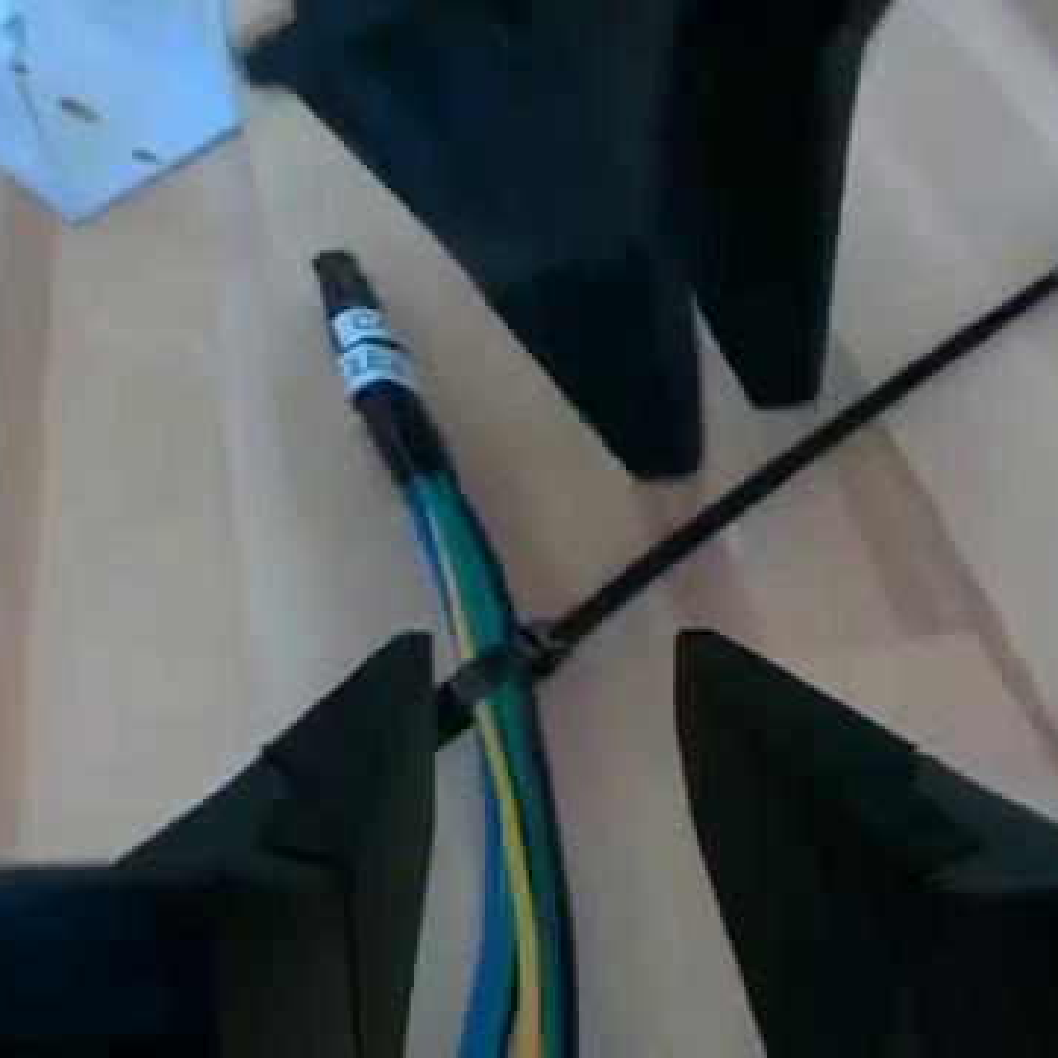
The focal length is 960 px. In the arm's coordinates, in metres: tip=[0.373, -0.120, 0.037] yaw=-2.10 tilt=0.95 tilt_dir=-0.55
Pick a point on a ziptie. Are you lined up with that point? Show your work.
Ziptie: pixel (809, 454)
Going straight down, the gripper lands at: (538, 809)
Offset right in the image ≈ 0.056 m
Offset up in the image ≈ 0.072 m
Image right, in the arm's axes = (cos(yaw), sin(yaw)) = (cos(-2.10), sin(-2.10)) = (-0.505, -0.863)
Image up, in the arm's axes = (-sin(yaw), cos(yaw)) = (0.863, -0.505)
Move = offset right × image right + offset up × image up = 0.056 × (-0.505, -0.863) + 0.072 × (0.863, -0.505) = (0.034, -0.085) m
New position = tip + move = (0.373, -0.120) + (0.034, -0.085) = (0.407, -0.205) m
Distance to move = √(0.034² + (-0.085)²) = 0.092 m
Lined up (within 0.02 m)? 0.092 ≥ 0.02, so no
